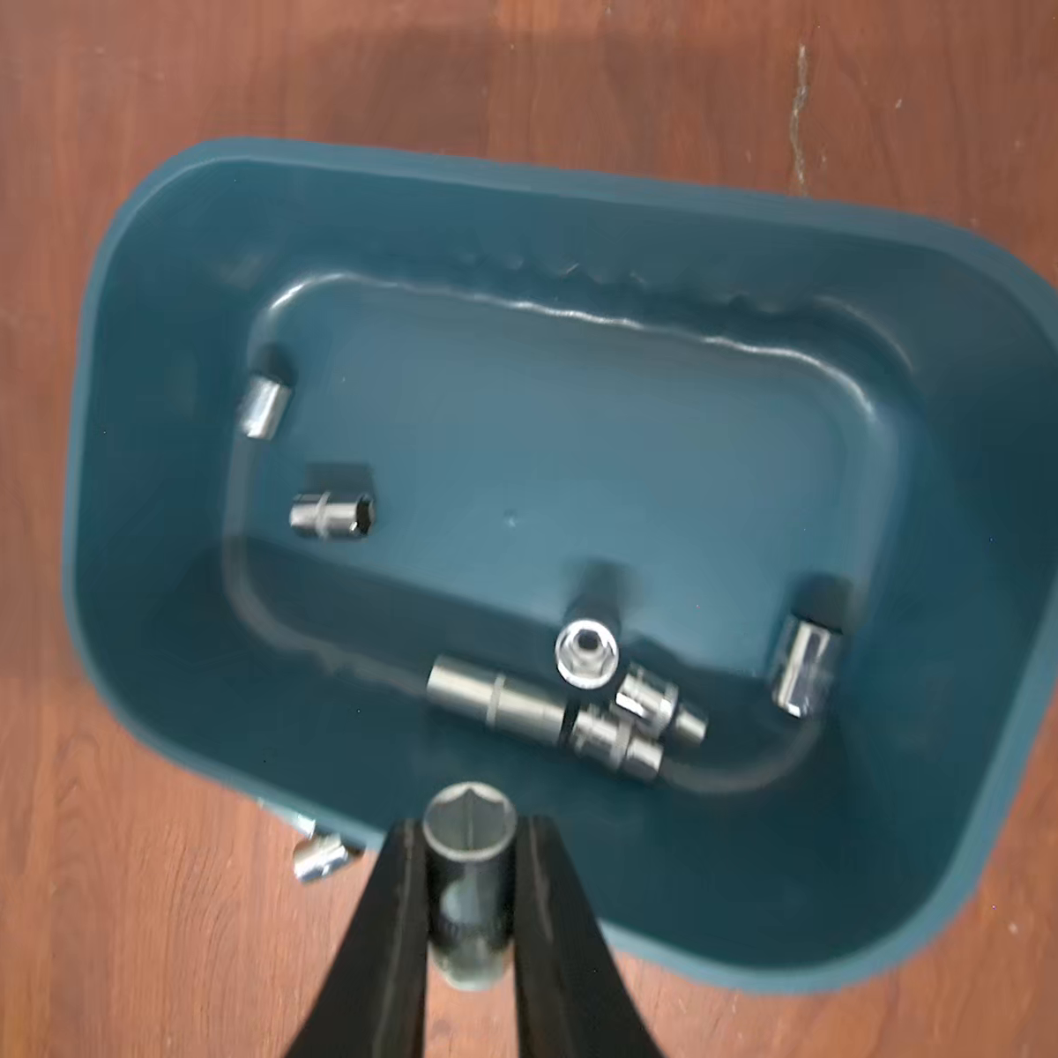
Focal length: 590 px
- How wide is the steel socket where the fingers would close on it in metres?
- Approx. 0.011 metres.
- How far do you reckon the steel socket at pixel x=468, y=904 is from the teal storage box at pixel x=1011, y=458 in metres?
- Approx. 0.144 metres.
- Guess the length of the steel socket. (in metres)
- Approx. 0.030 metres.
